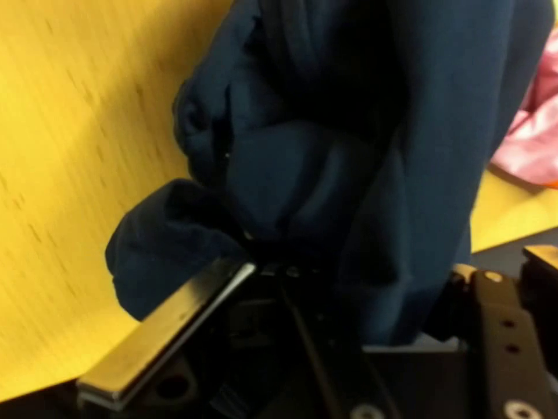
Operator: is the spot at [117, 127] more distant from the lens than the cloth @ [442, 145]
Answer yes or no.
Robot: yes
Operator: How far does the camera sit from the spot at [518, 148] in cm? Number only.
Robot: 33.1
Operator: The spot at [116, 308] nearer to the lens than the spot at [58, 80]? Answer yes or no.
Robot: no
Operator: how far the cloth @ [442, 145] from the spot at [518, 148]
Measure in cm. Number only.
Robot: 27.2
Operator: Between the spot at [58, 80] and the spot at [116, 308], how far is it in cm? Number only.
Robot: 19.0
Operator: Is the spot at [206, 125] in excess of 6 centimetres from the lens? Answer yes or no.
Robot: yes
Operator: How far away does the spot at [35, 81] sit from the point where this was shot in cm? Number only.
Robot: 24.9
